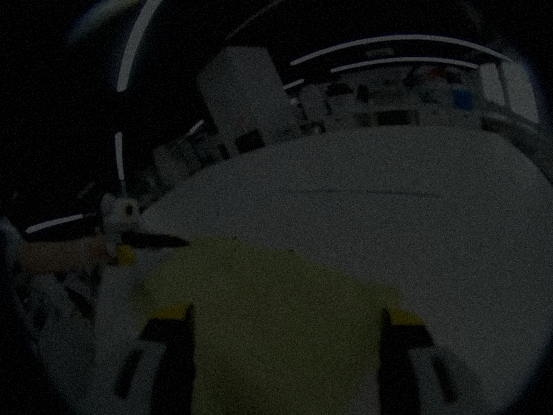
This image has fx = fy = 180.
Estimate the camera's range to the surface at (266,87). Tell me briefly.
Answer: It's roughly 2.41 metres from the lens.
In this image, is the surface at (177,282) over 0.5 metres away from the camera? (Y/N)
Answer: N.
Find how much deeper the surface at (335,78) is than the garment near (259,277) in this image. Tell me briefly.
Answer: Estimated 3.93 metres.
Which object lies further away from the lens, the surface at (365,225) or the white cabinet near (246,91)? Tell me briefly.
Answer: I think the white cabinet near (246,91).
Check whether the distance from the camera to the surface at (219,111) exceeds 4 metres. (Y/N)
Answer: N.
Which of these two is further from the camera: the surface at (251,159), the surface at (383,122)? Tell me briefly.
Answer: The surface at (383,122) is further.
